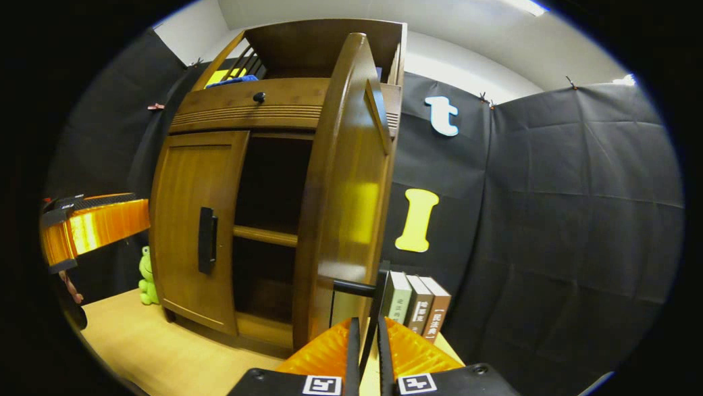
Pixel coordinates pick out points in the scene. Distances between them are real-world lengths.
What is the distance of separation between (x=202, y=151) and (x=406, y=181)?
2.748 ft

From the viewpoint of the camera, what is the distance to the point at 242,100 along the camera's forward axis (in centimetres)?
40.3

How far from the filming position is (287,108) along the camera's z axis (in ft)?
1.301

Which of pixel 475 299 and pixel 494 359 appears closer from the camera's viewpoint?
pixel 494 359

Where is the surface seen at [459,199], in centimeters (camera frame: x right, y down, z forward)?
(54.2, -0.5, 99.5)

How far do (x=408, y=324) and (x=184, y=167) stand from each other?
68.7 centimetres

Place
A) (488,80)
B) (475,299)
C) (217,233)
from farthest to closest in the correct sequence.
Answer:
(488,80) → (475,299) → (217,233)

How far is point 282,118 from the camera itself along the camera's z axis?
392mm

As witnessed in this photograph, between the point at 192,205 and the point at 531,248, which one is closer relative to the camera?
the point at 192,205

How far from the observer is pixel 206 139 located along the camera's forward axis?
0.390 metres

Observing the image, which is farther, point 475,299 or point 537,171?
point 475,299

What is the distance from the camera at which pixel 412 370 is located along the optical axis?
0.059 meters

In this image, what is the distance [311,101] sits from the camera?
398 mm

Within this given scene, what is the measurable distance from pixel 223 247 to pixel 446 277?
104.0 centimetres

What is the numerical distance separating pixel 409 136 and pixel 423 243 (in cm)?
59.9

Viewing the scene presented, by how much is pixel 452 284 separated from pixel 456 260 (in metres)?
0.156

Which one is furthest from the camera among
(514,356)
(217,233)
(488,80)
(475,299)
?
(488,80)

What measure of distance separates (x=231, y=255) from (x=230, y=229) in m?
0.062

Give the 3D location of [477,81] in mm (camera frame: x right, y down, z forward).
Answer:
(883, -997, 1165)

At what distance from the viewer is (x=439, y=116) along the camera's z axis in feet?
3.270

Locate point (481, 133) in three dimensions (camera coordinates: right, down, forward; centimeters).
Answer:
(72.3, -43.6, 101.9)

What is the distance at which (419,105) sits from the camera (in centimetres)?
101.2

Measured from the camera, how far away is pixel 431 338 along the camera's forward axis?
42.3 centimetres
